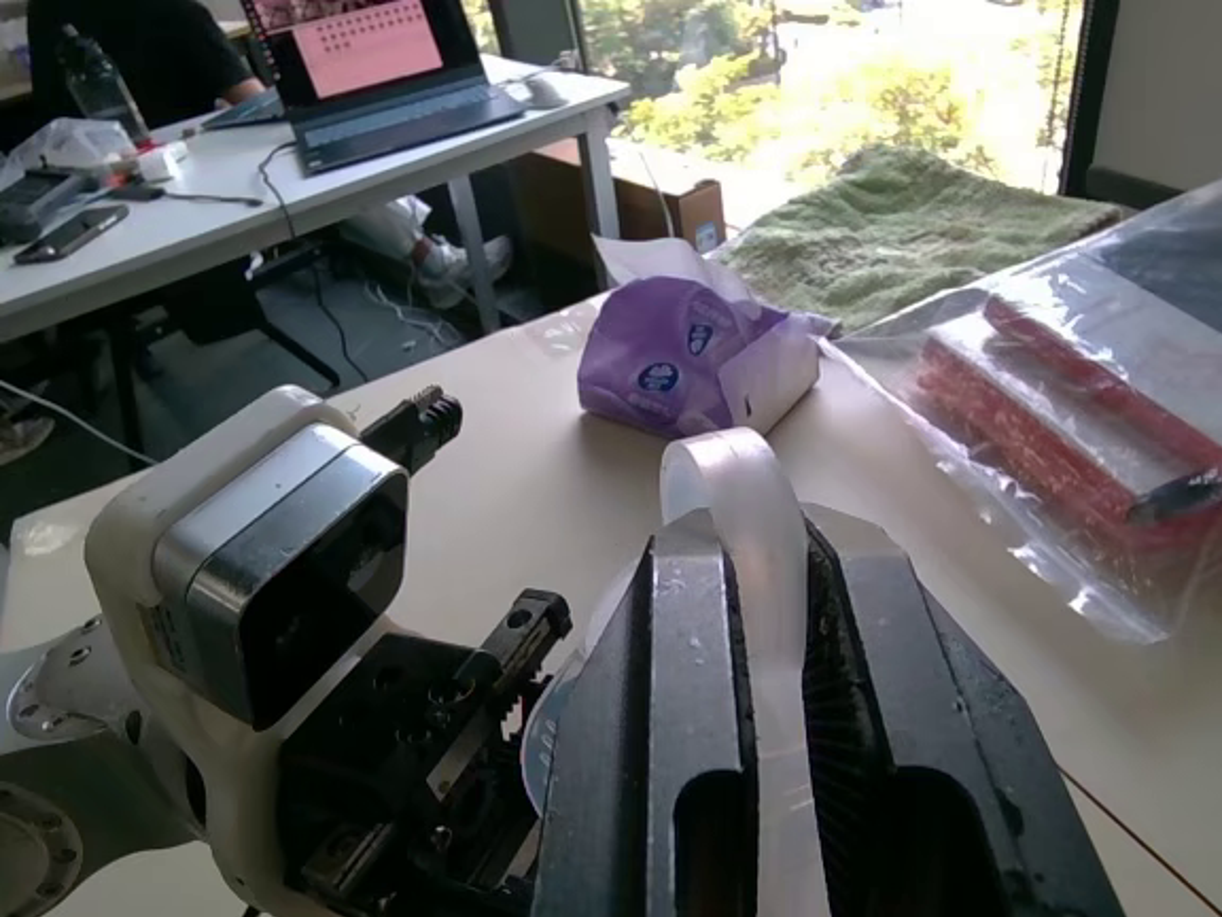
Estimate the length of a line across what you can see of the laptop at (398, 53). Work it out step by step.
Actual size ≈ 32.0 cm
Edge pixels: (279, 87), (469, 34)
Apparent size = √((469 − 279)² + (87 − 34)²) = 197 px
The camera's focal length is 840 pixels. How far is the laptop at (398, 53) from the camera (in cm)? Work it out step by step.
Distance from the camera = focal length × actual size / apparent size = 840 × 32.0 / 197 = 136.4 cm
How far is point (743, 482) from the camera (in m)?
0.096
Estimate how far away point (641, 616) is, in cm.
7.7
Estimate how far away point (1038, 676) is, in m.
0.344
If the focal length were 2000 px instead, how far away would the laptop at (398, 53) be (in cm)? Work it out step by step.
Distance from the camera = focal length × actual size / apparent size = 2000 × 32.0 / 197 = 324.9 cm
